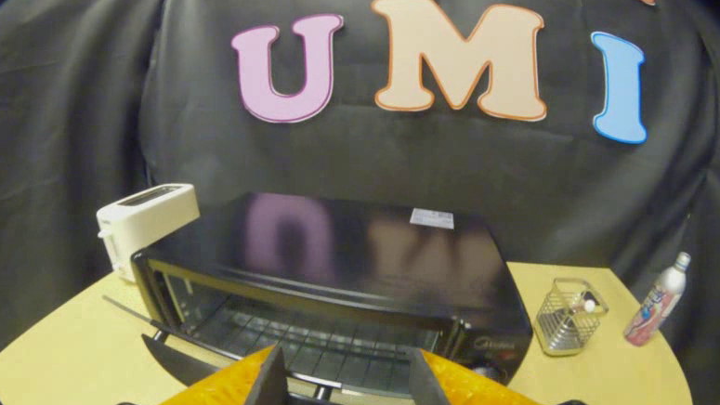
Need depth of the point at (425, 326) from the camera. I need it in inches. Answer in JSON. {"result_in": 6.7}
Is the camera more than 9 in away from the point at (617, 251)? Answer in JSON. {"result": true}
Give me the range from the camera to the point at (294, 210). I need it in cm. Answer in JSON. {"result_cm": 35.6}
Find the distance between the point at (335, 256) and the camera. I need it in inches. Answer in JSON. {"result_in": 9.5}
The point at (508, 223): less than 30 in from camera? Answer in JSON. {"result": true}
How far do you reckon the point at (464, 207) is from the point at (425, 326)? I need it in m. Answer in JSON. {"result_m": 0.522}
